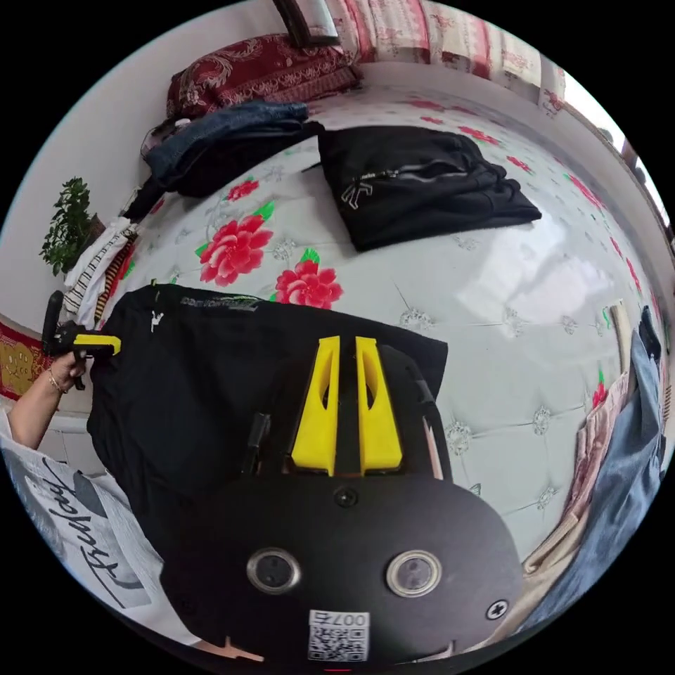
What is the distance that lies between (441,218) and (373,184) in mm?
105

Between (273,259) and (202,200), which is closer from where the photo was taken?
(273,259)

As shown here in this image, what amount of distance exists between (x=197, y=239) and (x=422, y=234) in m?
0.442

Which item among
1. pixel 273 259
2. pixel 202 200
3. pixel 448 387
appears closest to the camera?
pixel 448 387

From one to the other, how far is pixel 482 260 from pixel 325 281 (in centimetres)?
22.7

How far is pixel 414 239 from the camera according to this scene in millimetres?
240

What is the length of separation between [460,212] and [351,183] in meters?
0.163

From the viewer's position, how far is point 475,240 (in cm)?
22.8

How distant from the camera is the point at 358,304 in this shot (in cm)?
23.1

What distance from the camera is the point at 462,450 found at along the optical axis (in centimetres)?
17.0

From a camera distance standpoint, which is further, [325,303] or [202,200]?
[202,200]

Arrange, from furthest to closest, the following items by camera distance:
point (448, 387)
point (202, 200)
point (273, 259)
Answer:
point (202, 200) > point (273, 259) > point (448, 387)

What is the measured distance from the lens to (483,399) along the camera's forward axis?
0.589ft

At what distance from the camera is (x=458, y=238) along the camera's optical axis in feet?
0.764

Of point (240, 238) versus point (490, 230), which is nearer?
point (490, 230)

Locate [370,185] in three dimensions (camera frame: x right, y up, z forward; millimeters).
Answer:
(45, 210, 208)

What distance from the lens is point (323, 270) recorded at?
252 mm

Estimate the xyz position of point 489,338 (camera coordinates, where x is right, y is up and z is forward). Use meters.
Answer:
(0.185, 0.006, 0.194)

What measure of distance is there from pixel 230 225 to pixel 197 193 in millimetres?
269

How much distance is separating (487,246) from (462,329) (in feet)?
0.507

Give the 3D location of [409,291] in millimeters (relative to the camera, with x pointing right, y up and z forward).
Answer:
(90, 64, 225)

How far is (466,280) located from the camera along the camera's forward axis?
0.710 ft

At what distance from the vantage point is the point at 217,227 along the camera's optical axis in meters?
0.328
